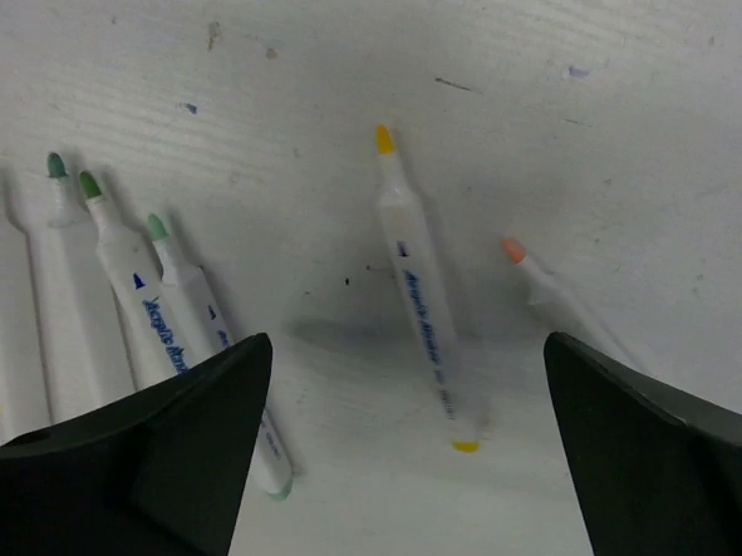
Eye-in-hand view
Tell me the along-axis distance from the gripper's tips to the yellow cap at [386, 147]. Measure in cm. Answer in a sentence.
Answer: The approach-axis offset between the TCP and the yellow cap at [386, 147] is 3.0 cm.
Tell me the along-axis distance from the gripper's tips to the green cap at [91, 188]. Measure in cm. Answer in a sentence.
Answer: The approach-axis offset between the TCP and the green cap at [91, 188] is 2.6 cm.
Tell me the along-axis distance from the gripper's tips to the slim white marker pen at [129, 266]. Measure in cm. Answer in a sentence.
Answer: The approach-axis offset between the TCP and the slim white marker pen at [129, 266] is 1.6 cm.
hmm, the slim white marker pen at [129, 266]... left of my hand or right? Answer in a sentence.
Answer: Relative to the end effector, the slim white marker pen at [129, 266] falls on the left.
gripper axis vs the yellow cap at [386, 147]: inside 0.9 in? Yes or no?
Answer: No.
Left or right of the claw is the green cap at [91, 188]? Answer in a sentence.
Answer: To center on the green cap at [91, 188], the arm must translate left.
